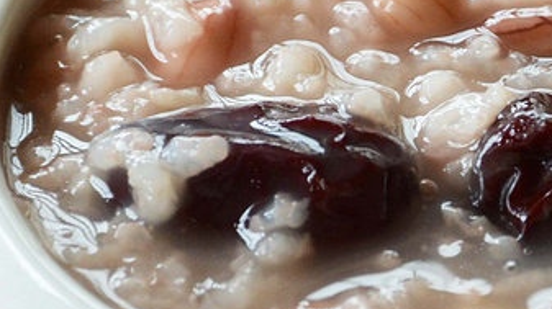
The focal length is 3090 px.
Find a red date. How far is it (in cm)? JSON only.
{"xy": [289, 164], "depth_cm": 32.9}
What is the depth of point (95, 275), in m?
0.330
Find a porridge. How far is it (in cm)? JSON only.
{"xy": [428, 108], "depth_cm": 34.6}
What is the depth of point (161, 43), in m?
0.352
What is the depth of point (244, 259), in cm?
33.1
